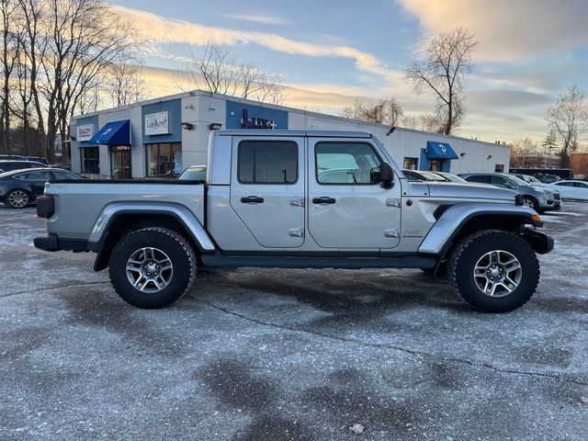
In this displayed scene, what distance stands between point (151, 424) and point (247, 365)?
0.95 metres

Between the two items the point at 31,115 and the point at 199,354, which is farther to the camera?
the point at 31,115

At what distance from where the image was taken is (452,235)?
15.0ft

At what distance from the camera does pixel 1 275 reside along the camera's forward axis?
239 inches

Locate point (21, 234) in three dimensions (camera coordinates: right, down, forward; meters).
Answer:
(-5.97, 0.31, 9.32)

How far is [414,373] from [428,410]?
1.66 ft

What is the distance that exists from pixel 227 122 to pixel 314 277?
43.6 feet

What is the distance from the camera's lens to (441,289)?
5.64m

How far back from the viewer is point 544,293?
5.53 m

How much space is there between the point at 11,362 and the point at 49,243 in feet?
5.47

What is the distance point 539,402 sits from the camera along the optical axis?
293 centimetres

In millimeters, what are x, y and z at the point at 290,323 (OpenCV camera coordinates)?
(-33, 1050, 4320)

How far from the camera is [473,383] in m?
3.19

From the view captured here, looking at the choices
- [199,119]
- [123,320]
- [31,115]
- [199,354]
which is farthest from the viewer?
[31,115]

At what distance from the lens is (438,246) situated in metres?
4.61

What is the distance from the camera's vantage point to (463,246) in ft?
15.1

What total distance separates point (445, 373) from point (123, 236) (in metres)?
3.68

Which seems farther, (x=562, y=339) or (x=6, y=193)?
(x=6, y=193)

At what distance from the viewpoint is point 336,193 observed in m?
4.64

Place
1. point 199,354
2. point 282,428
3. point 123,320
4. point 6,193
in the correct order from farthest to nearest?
1. point 6,193
2. point 123,320
3. point 199,354
4. point 282,428

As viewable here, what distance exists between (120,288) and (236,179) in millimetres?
1724

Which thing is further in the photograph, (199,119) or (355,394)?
(199,119)

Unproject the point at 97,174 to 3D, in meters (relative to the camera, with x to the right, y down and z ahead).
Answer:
(-11.79, -2.79, 25.56)
